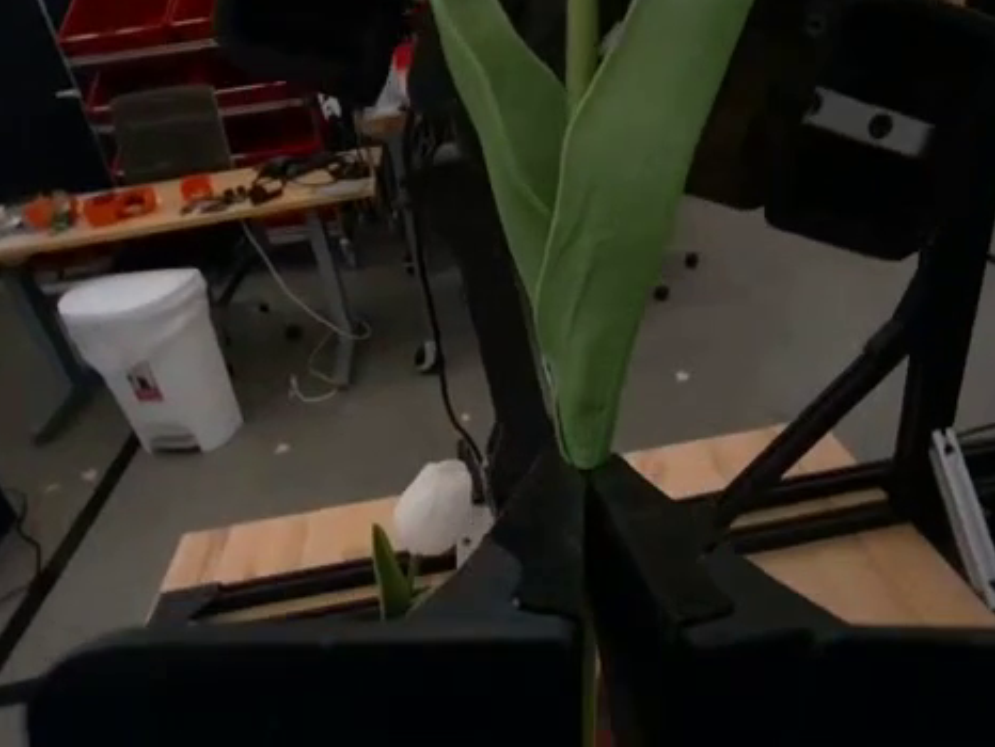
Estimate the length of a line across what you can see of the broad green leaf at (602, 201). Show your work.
Physical size ~ 1.7 cm
Opposite edges: (559, 187), (673, 224)
Size in the image = sqrt((673 - 559)**2 + (224 - 187)**2) = 120 px
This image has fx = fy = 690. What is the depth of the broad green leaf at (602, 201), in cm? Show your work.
Depth = focal length * physical size / size in the image = 690 * 1.7 / 120 = 9.8 cm
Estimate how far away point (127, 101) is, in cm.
300.2
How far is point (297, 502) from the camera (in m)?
2.18
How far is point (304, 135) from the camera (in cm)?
348.9
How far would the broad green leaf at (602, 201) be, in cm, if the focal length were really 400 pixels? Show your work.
Depth = focal length * physical size / size in the image = 400 * 1.7 / 120 = 5.7 cm
